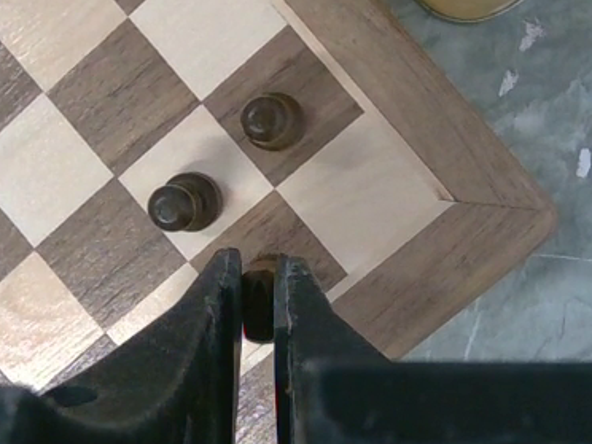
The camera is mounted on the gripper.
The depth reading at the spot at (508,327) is 21 cm.
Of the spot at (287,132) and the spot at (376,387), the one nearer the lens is the spot at (376,387).
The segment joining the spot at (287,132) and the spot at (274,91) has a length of 3 cm.
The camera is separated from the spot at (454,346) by 21 cm.
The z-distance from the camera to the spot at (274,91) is 18 cm.
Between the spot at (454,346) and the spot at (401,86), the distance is 8 cm.
